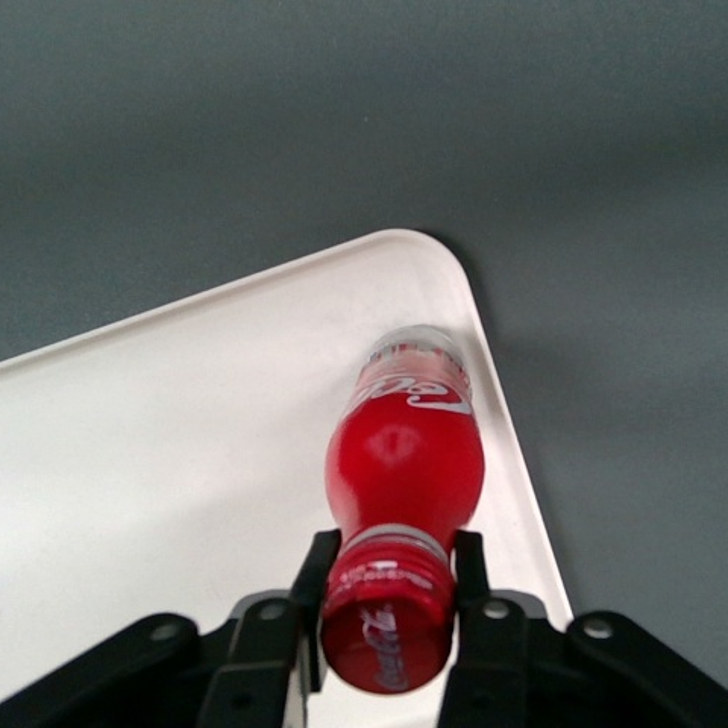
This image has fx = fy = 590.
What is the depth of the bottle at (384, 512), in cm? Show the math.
Physical size ≈ 4.0 cm
Edge pixels: (331, 511), (472, 514)
Apparent size = sqrt((472 - 331)^2 + (514 - 511)^2) = 141 px
Depth = focal length * physical size / apparent size = 590 * 4.0 / 141 = 16.7 cm
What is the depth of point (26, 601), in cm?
31.2
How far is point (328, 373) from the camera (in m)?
0.284
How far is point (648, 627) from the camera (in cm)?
30.6
